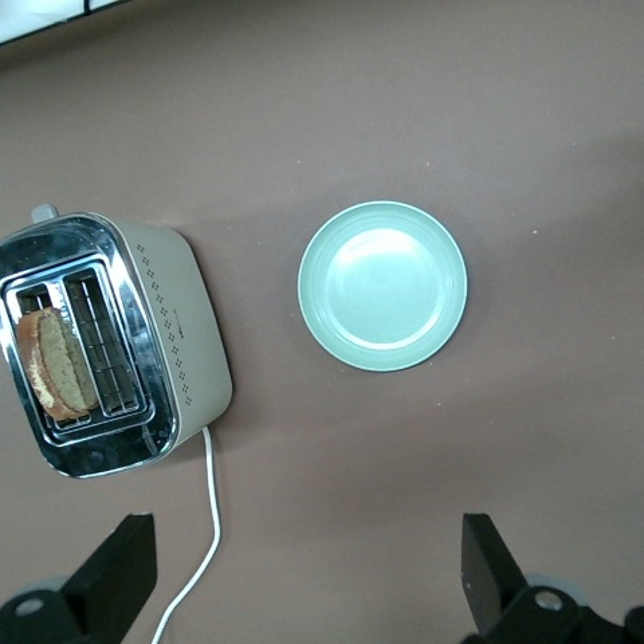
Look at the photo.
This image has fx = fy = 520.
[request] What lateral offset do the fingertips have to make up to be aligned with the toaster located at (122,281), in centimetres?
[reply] 19.4 centimetres left.
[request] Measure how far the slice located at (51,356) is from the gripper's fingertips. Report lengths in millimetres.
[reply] The slice located at (51,356) is 390 millimetres away.
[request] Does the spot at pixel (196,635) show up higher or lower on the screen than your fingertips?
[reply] The spot at pixel (196,635) is lower in the image.
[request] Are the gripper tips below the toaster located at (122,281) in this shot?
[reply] Yes.
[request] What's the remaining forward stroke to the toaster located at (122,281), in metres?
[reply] I'd say 0.322 metres.
